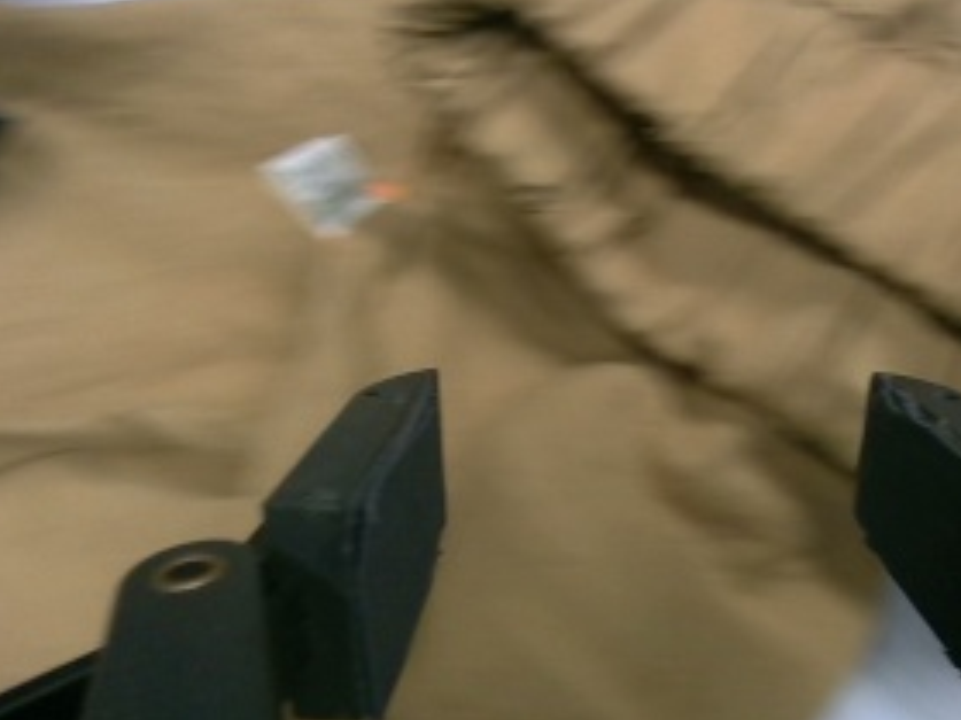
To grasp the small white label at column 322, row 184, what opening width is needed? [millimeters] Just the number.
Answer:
20
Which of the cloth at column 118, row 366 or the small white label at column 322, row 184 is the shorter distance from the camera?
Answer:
cloth
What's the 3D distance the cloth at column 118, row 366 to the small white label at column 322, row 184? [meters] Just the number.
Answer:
0.06
